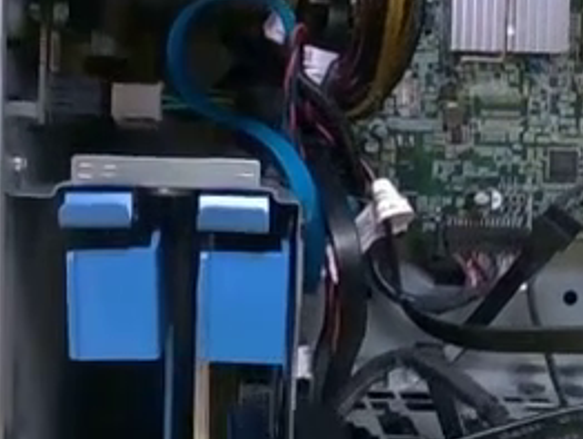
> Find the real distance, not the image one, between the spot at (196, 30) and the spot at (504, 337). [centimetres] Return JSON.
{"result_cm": 15.6}
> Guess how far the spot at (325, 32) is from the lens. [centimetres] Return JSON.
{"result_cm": 30.9}
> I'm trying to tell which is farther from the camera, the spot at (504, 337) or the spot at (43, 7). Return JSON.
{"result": "spot at (504, 337)"}
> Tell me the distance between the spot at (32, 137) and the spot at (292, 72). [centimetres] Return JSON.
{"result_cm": 7.3}
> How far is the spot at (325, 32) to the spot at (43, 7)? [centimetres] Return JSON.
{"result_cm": 12.4}
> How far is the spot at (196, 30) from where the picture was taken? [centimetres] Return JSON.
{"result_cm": 26.6}
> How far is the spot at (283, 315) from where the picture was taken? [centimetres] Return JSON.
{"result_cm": 20.6}
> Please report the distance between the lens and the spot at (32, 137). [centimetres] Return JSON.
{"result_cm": 21.5}
